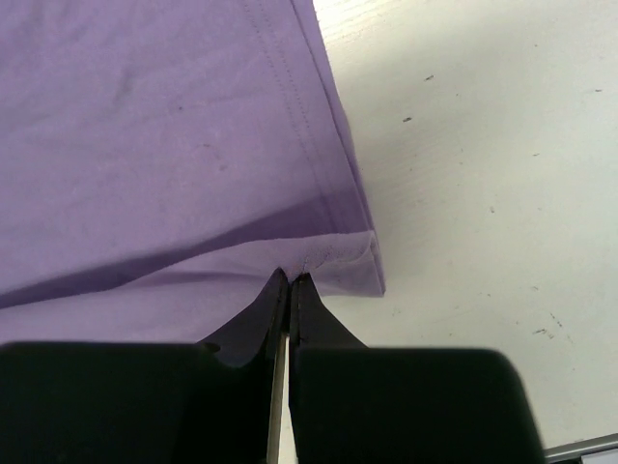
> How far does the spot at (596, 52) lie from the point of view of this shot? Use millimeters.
181 mm
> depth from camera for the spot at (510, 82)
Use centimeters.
18.7 cm
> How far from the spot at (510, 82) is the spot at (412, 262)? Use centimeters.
11.0 cm
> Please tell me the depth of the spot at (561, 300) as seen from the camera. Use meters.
0.244 m
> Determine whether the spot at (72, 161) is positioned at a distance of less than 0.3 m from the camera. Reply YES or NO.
YES
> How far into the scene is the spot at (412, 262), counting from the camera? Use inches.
9.2 in
